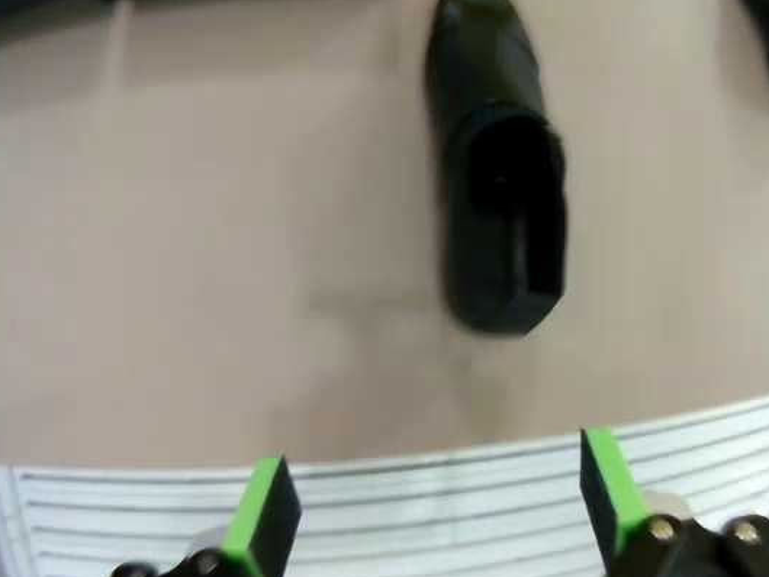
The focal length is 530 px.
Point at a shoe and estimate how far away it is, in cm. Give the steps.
Position in the image: (498, 147)
Endpoints: (439, 158), (560, 147)
Size in the image = √((560 - 439)² + (158 - 147)²) = 121 px
Real size ≈ 7.1 cm
Distance from the camera = focal length · real size / size in the image = 530 · 7.1 / 121 = 31.1 cm
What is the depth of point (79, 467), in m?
0.32
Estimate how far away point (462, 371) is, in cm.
37.0
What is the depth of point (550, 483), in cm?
52.3
